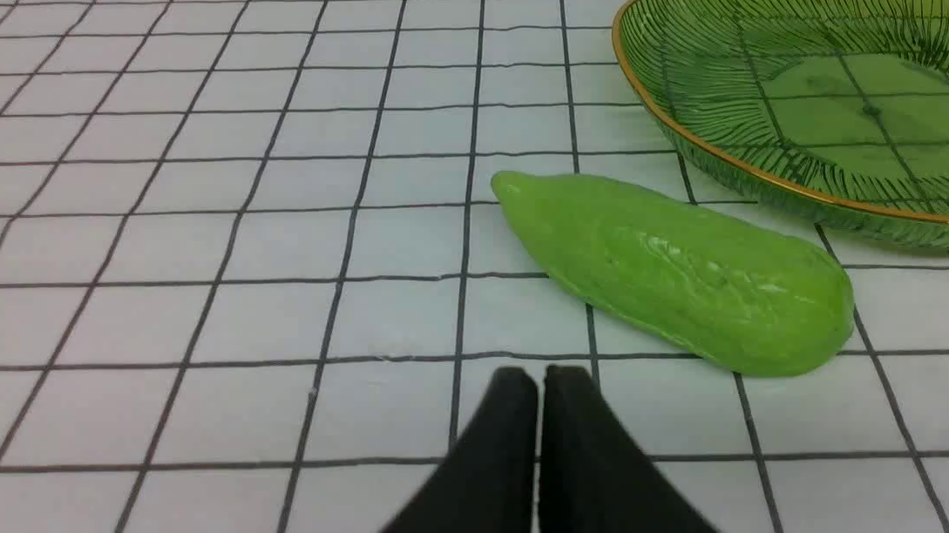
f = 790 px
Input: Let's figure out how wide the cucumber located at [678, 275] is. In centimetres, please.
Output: about 4.6 cm
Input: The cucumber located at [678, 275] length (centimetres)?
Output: about 12.0 cm
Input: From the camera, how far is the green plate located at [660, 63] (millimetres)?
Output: about 391 mm
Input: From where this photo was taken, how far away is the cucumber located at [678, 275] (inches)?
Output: about 9.8 in
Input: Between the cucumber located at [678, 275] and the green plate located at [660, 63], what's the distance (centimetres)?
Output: about 17.3 cm
